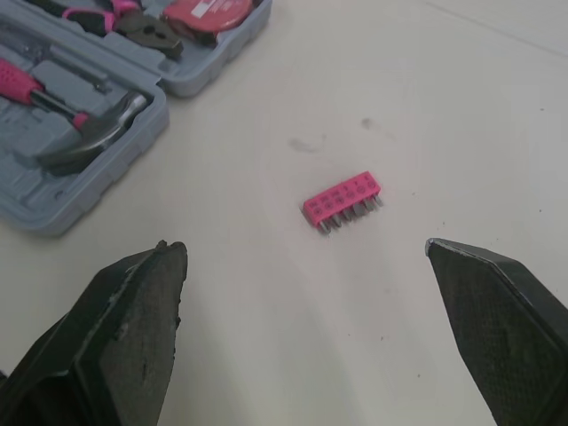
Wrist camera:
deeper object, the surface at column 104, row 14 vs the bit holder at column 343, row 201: The surface at column 104, row 14
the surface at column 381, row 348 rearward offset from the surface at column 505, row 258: 10 cm
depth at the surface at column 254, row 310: 19 cm
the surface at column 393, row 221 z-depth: 21 cm
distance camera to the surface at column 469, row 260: 8 cm
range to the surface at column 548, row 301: 6 cm
